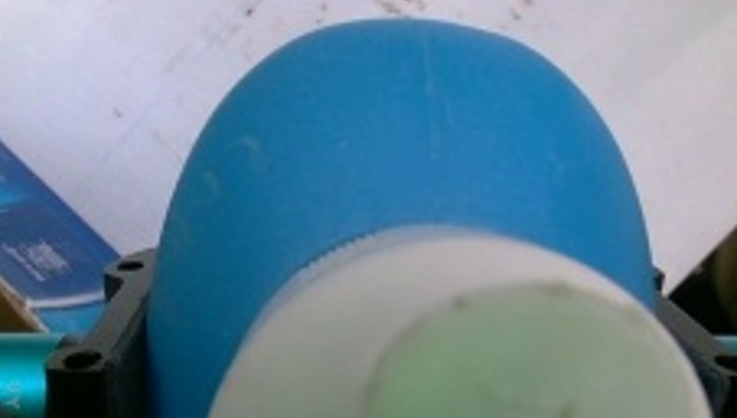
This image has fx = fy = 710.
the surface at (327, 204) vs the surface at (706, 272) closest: The surface at (327, 204).
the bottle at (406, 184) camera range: 80 millimeters.
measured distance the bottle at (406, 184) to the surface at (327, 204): 9 millimeters.
